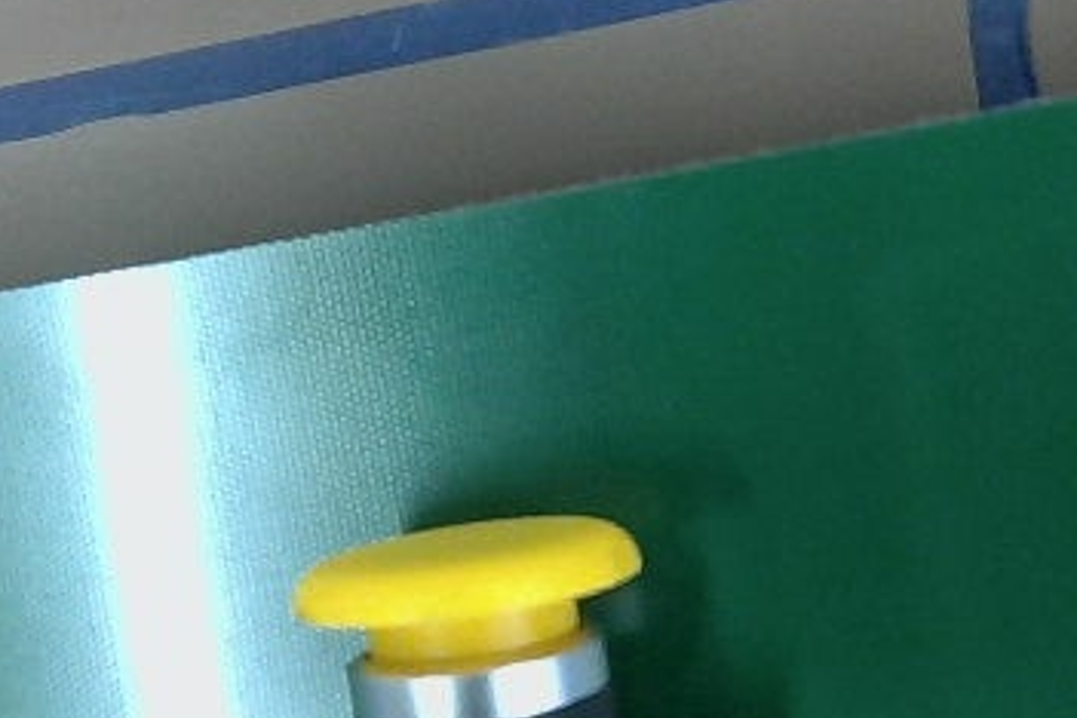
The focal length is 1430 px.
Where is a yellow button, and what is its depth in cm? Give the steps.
Location: (483, 593)
Edge pixels: (300, 616), (635, 574)
Span in pixels = sqrt((635 - 300)**2 + (616 - 574)**2) = 338 px
Actual span ~ 3.8 cm
Distance = focal length * actual span / span in pixels = 1430 * 3.8 / 338 = 16.1 cm
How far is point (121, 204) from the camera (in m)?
0.265
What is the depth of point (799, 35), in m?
0.241
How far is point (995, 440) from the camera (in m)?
0.170
